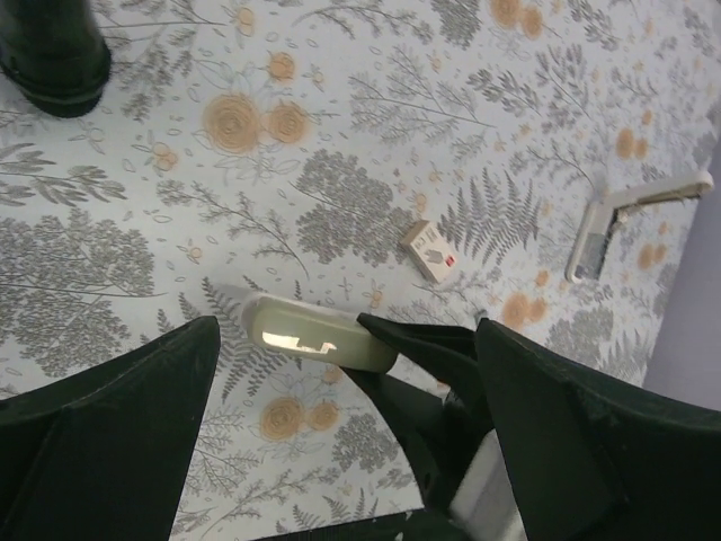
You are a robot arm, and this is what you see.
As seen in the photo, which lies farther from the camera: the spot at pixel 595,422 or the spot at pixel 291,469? The spot at pixel 291,469
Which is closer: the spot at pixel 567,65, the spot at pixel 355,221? The spot at pixel 355,221
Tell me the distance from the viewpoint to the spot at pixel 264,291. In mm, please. 342 mm
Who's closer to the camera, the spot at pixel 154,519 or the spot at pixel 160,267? The spot at pixel 154,519
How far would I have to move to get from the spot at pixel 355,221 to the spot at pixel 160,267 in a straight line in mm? 156 mm
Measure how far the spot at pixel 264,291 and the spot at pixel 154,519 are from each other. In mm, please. 246 mm
